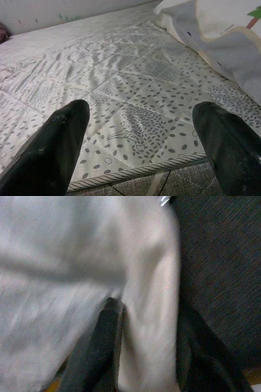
From the viewpoint of this photo, the white cloth seen at x=147, y=318 is 0.08 m away.
The direct distance between the white cloth seen at x=147, y=318 and the spot at pixel x=110, y=344 works out to 0.03 m.
The camera is separated from the spot at pixel x=169, y=308 by 0.07 m.
distance from the spot at pixel x=169, y=347 to the spot at pixel x=221, y=236 is roughly 0.06 m
The distance from the camera to the spot at pixel x=221, y=236 comes out to 0.08 m.
For the spot at pixel x=110, y=344 versus the spot at pixel x=76, y=329, closer to the camera is the spot at pixel x=110, y=344.
Measured from the camera, the spot at pixel x=169, y=347 is 0.07 m away.
The spot at pixel x=138, y=237 is at a depth of 0.08 m.
